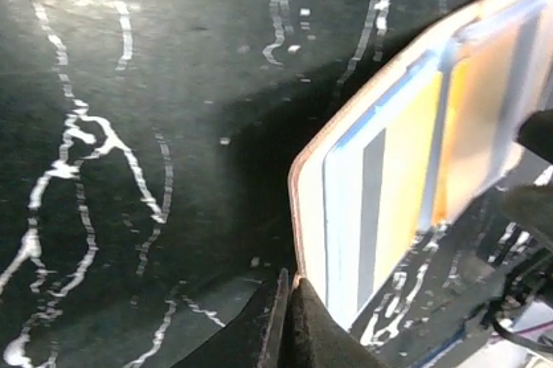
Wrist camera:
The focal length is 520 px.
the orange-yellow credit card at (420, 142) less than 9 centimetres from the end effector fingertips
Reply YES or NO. YES
